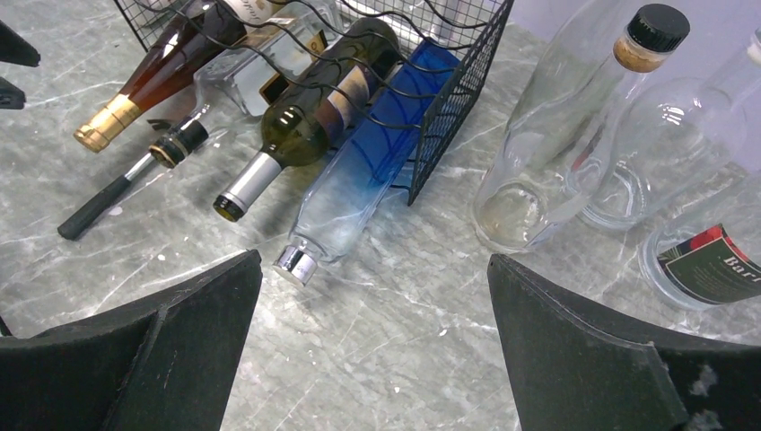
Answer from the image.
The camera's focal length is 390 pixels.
Considering only the black cap located at (659,26) and the wine bottle located at (308,118), is the black cap located at (659,26) in the foreground or the background?
the foreground
Which direction, left or right in the image, do you nudge the black cap located at (659,26) to move it farther from the black handle located at (99,204)?
right
To spot the black cap located at (659,26) near the end of an edge-to-edge sweep of the photo, should the sweep begin at the right or left edge?
left
Nudging the black handle located at (99,204) sideways with fingers on its left side in the camera's view: away from the gripper or toward the gripper?
toward the gripper
During a right-to-left gripper sweep in the camera's view, is the wine bottle located at (308,118) reached after or before the gripper's present spot?
after
